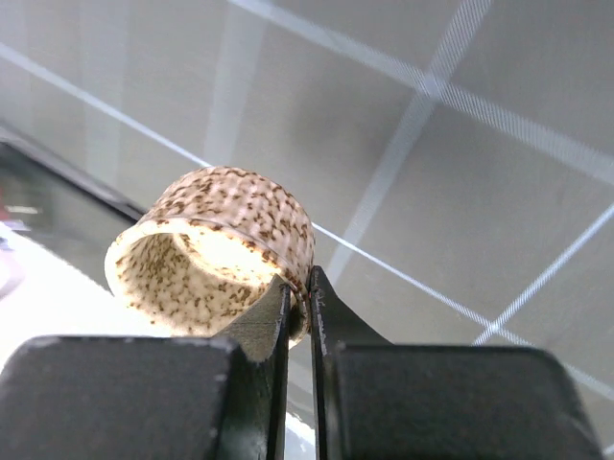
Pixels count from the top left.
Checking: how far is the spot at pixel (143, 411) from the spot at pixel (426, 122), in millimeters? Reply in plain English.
Straight-line distance, the spot at pixel (143, 411) to the spot at pixel (426, 122): 204 millimeters.
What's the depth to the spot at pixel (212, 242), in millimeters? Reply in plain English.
As far as I can tell, the spot at pixel (212, 242) is 160 millimeters from the camera.
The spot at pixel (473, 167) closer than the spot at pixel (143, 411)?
no
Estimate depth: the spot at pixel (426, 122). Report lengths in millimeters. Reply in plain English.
Looking through the camera, the spot at pixel (426, 122) is about 204 millimeters away.
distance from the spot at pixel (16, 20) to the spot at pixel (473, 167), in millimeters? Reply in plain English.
The spot at pixel (16, 20) and the spot at pixel (473, 167) sit about 362 millimeters from each other.
